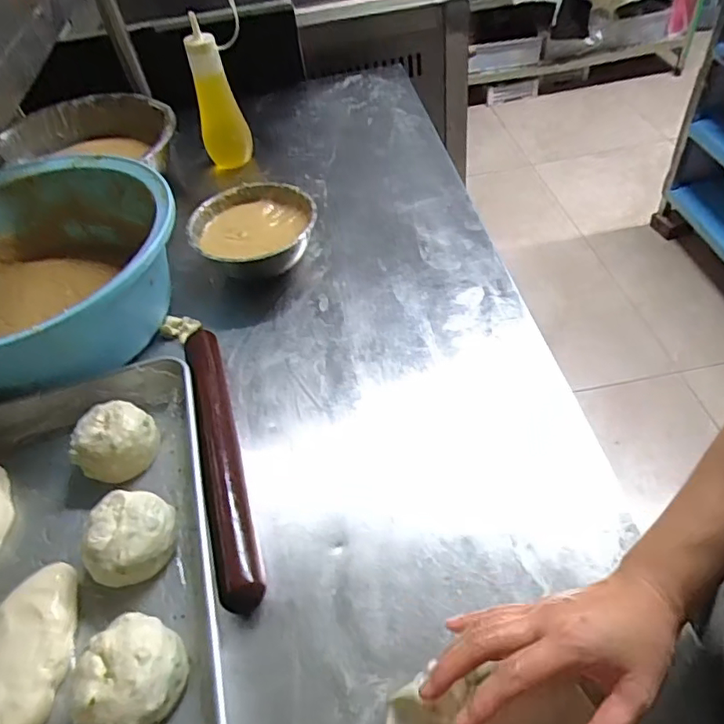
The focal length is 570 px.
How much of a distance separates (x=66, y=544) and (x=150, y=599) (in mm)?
110

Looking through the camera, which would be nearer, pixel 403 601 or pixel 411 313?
pixel 403 601

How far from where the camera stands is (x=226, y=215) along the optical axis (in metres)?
0.80

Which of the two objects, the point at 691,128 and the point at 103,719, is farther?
the point at 691,128

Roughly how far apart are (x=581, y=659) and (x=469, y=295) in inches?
17.64

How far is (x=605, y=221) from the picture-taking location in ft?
6.96

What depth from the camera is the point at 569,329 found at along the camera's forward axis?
190.6cm

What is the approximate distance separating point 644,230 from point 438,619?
78.40 inches

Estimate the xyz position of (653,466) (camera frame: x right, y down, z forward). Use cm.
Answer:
(73.8, 26.5, 143.8)

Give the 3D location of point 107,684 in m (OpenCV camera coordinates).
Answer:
(-0.180, 0.228, 0.403)

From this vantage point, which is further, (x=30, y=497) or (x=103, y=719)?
(x=30, y=497)

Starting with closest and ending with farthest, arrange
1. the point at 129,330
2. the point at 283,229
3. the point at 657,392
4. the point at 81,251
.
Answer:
1. the point at 129,330
2. the point at 283,229
3. the point at 81,251
4. the point at 657,392

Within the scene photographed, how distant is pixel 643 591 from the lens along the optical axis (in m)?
0.37

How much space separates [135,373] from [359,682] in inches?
15.39

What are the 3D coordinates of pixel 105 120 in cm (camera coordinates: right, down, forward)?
(-47.5, -44.8, 105.2)

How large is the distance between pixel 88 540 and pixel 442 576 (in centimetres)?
30.1

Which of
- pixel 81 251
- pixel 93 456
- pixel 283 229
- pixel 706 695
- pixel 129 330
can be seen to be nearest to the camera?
pixel 706 695

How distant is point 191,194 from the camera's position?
1163 millimetres

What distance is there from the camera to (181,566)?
51.3 cm

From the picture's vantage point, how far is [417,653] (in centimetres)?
44.3

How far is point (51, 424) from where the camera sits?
2.079 ft

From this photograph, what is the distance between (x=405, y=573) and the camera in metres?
0.48

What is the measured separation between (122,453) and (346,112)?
32.62 inches
